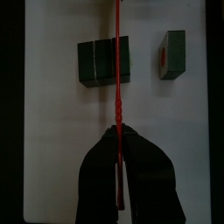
Is pixel 36,94 nearer to the camera than the block at 98,61, or the other way round?
the block at 98,61
Where along the depth axis is pixel 173,18, counting from the camera?
0.200 m
In three-dimensional space, how far apart are pixel 173,18 and the block at 98,61?
0.125 m
Tell me if pixel 205,25 is beyond 0.1 m from the camera.
yes
i need the depth for pixel 134,69
0.202 m
Give me the range from the camera to pixel 91,105.
0.206 m
What's the camera's distance to pixel 150,46?
0.201 m
How far from the camera would you say pixel 203,194 is?
0.188 m
